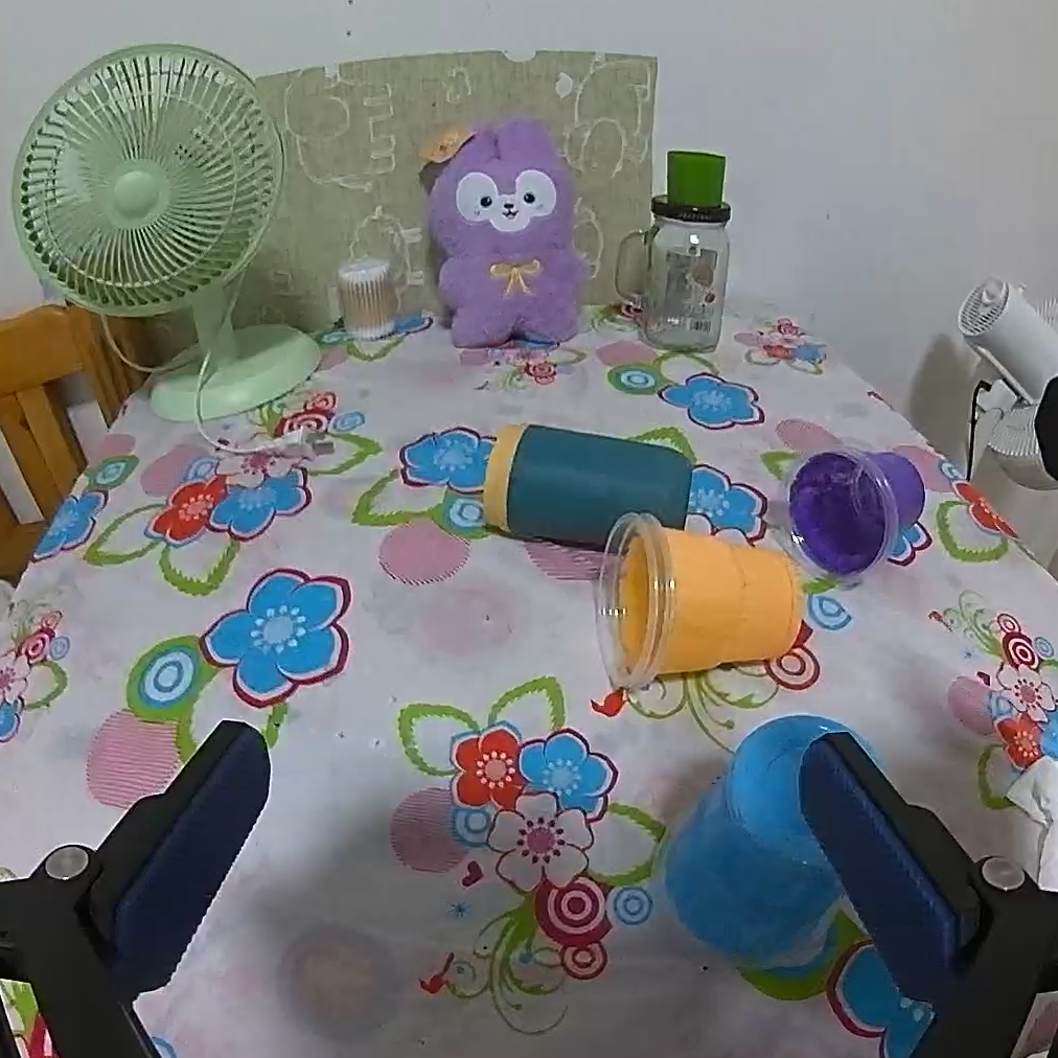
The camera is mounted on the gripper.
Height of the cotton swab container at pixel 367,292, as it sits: 7.3cm
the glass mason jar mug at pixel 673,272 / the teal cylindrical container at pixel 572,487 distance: 30.1cm
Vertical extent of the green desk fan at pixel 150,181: 30.5cm
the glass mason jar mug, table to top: 12.7cm
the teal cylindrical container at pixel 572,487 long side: 10.7cm
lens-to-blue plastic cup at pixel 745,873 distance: 16.4cm
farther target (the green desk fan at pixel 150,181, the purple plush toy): the purple plush toy
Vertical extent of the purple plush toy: 18.6cm
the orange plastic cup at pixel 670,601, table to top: 7.3cm
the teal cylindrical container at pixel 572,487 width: 6.1cm
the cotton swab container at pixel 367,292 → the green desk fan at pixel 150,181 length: 27.1cm
